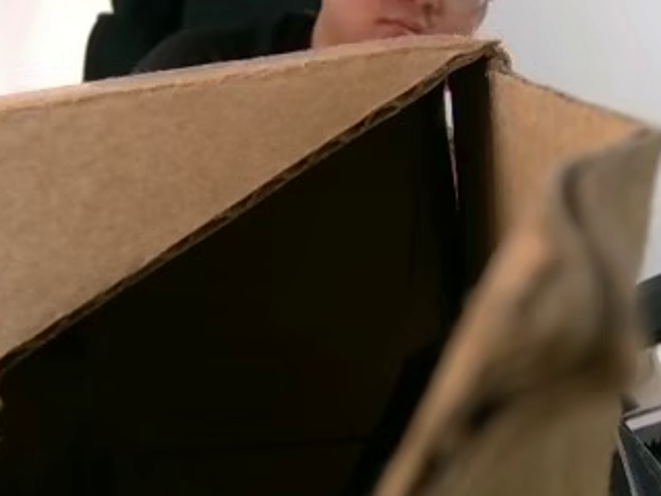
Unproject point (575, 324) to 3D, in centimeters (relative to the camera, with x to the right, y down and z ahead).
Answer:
(1.6, 0.5, 5.2)

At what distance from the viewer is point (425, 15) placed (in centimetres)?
87.4

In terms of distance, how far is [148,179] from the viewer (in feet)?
0.192

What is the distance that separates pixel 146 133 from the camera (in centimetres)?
5.9

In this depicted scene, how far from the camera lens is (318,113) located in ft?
0.200

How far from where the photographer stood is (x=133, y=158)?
5.9 cm

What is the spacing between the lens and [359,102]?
0.062 meters

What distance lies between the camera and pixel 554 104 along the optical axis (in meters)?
0.061

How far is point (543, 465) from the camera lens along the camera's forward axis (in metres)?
0.055

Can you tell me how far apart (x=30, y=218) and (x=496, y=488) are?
36 millimetres

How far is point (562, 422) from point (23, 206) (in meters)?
0.040

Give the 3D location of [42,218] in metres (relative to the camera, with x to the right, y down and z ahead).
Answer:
(-0.020, -0.002, 0.058)

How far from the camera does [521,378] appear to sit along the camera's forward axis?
52 mm

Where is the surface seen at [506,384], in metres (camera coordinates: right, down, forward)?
(0.011, 0.009, 0.051)
